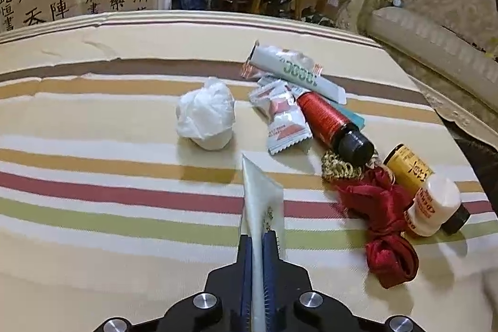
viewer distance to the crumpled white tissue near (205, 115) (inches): 6.5
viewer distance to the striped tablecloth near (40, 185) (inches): 5.7
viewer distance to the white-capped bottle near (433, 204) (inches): 5.3
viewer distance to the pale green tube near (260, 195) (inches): 5.2
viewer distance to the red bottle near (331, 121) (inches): 7.3
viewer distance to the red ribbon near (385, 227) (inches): 5.3
